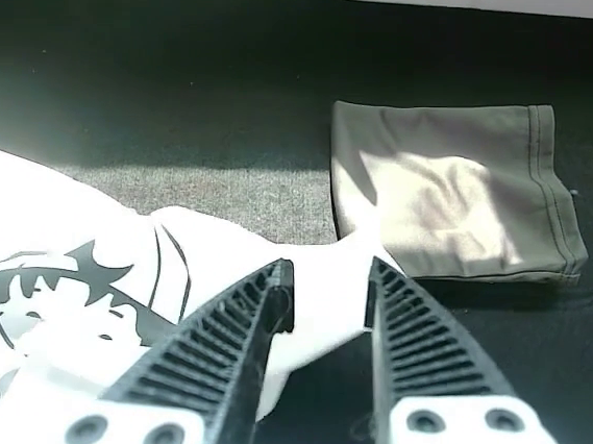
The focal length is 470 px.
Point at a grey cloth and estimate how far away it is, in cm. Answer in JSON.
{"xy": [467, 201], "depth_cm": 35.0}
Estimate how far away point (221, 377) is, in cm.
9.0
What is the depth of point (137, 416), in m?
0.076
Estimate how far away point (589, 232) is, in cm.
38.0
